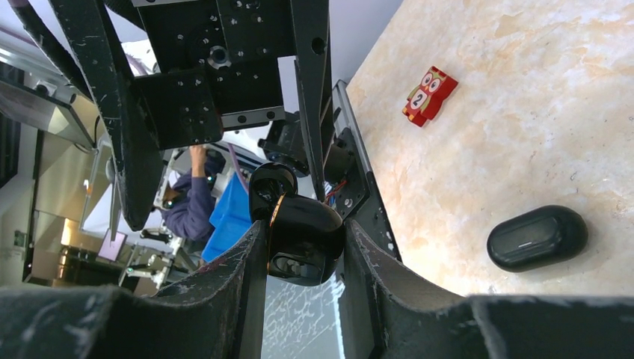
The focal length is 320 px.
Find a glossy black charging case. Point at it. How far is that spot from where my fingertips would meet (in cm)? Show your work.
Where the fingertips would meet: at (308, 226), depth ≈ 14.9 cm
Glossy black charging case: at (540, 238), depth ≈ 21.8 cm
Forward = object depth - fingertip depth = 21.8 - 14.9 = 6.9 cm
Right of the fingertips ≈ 15.6 cm
Down from the fingertips ≈ 1.8 cm
Total distance = √(forward² + right² + down²) = √(6.9² + 15.6² + 1.8²) = 17.2 cm
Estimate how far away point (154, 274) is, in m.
3.045
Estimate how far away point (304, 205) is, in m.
0.130
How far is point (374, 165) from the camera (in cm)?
49.2
